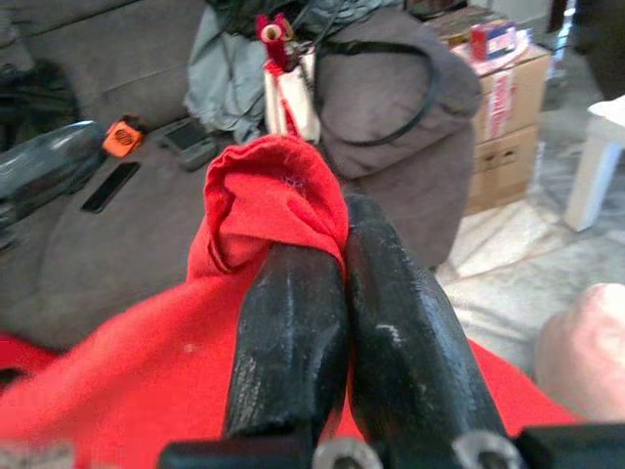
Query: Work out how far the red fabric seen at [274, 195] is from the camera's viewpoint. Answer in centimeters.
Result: About 7.1 centimetres.
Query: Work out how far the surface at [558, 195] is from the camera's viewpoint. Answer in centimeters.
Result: About 113.7 centimetres.
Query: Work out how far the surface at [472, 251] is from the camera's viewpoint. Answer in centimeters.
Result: About 109.4 centimetres.
